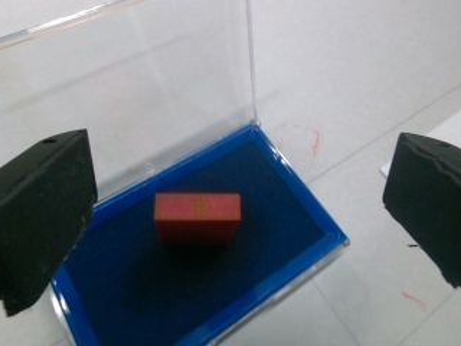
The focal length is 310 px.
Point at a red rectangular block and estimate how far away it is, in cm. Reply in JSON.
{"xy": [198, 215], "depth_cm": 12.2}
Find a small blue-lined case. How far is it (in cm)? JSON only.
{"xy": [216, 281], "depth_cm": 14.6}
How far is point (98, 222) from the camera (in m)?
0.153
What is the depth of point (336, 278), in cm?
16.4
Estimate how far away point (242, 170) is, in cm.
17.2
